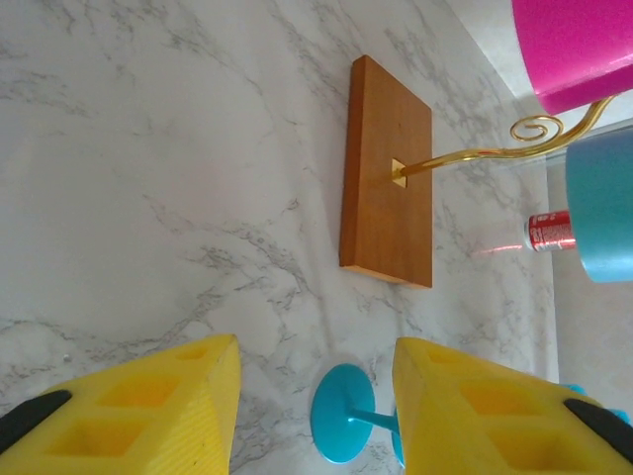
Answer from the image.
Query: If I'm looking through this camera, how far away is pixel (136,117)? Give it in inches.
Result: About 9.2 inches.
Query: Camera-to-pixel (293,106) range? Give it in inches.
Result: About 12.9 inches.
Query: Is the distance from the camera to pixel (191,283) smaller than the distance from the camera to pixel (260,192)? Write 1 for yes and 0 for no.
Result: 1
